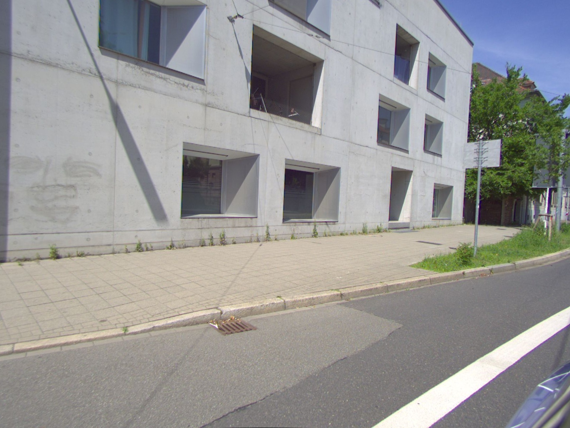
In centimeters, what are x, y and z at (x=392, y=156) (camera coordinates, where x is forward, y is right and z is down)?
(1737, 518, -267)

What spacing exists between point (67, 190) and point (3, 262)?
1725mm

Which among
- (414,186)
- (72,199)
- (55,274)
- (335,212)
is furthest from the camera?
(414,186)

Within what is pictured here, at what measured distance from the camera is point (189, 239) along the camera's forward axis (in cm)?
942

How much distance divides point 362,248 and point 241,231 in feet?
12.3

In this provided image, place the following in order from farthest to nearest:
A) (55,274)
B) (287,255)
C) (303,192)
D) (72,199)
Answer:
(303,192) → (287,255) → (72,199) → (55,274)

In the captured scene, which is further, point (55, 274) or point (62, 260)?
point (62, 260)

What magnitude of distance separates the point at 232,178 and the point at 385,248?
17.1 feet

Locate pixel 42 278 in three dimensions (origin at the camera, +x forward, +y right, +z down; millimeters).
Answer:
(5702, -4046, 1029)

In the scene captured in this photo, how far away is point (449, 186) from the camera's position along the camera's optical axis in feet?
77.5

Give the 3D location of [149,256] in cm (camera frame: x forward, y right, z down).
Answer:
(784, -307, 92)

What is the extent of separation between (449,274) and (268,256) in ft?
13.5

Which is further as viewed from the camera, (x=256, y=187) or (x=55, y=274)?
(x=256, y=187)

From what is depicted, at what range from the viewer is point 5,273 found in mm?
5743

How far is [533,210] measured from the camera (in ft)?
114

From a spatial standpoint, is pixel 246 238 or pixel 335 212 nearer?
pixel 246 238

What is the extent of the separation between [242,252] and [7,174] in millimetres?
5196

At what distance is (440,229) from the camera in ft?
65.6

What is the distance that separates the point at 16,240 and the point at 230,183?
5.69 m

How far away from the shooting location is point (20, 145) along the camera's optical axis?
6541 mm

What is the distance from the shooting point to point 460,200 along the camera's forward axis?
973 inches

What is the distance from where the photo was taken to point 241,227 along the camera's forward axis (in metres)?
10.7

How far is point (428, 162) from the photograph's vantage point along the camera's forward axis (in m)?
20.6
